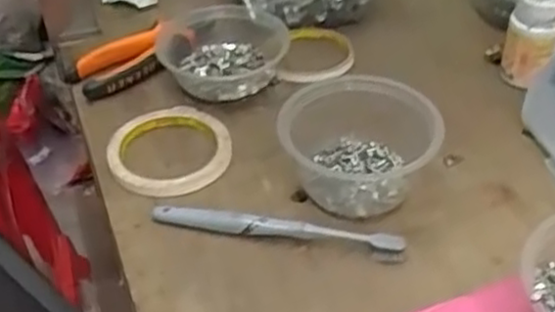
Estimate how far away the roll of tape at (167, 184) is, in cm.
57.7
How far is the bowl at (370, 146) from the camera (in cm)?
53.0
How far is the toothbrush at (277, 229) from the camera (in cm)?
50.8
